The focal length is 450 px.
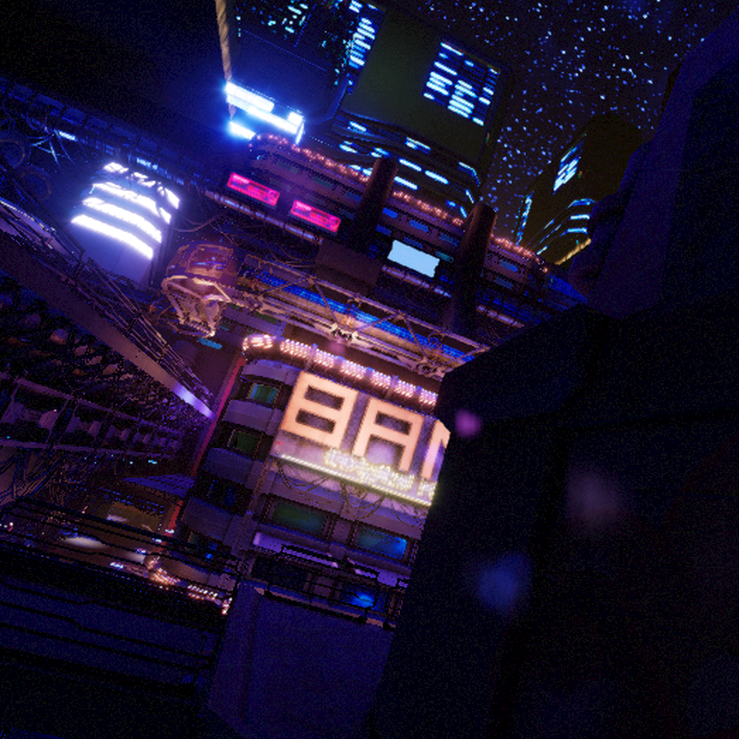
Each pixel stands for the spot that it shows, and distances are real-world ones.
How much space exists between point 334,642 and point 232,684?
3622 millimetres

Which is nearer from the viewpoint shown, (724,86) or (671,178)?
(724,86)

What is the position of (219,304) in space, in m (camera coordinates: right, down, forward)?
(-10.52, -4.57, 32.76)

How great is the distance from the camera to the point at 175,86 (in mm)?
76682

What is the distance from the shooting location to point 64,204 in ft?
200

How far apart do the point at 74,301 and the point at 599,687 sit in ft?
51.4

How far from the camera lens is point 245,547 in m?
23.9

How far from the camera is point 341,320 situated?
77.3 feet

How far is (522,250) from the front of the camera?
68055mm

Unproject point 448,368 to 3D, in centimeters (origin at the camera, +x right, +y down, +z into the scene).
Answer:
(429, -6, 2409)

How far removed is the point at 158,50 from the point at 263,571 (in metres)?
78.4

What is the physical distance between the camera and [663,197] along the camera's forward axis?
7.84 m

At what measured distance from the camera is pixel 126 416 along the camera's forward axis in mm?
27545

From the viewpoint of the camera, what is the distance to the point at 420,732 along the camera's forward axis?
490 centimetres

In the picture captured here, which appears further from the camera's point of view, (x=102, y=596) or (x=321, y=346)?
(x=321, y=346)

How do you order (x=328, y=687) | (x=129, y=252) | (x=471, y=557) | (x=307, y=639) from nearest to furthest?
(x=471, y=557), (x=328, y=687), (x=307, y=639), (x=129, y=252)

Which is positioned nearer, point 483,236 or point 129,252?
point 129,252

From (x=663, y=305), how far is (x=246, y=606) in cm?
932

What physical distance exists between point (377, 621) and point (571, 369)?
80.9 ft

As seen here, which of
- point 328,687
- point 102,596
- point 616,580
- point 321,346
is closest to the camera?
point 616,580

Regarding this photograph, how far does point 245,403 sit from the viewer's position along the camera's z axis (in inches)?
1041

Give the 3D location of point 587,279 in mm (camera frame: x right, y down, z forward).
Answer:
(4975, -2054, 10105)

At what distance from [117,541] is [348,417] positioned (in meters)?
55.5
